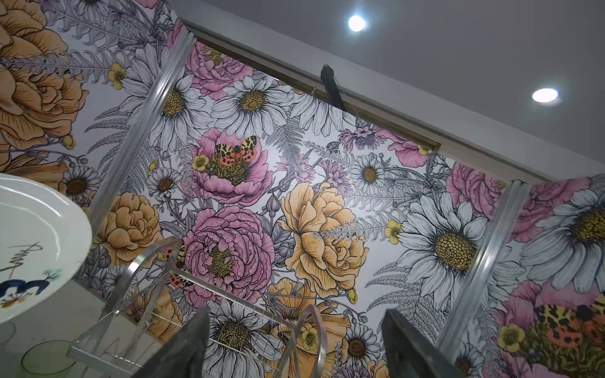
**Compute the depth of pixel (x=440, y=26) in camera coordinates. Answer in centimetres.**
roughly 141.3 centimeters

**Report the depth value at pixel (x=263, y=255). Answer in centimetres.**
roughly 71.8 centimeters

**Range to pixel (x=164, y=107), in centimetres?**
roughly 81.8 centimeters

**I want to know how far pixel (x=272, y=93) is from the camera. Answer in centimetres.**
roughly 78.1 centimeters

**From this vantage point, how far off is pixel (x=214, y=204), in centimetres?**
roughly 75.6 centimeters

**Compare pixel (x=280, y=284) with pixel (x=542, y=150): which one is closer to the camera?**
pixel (x=280, y=284)

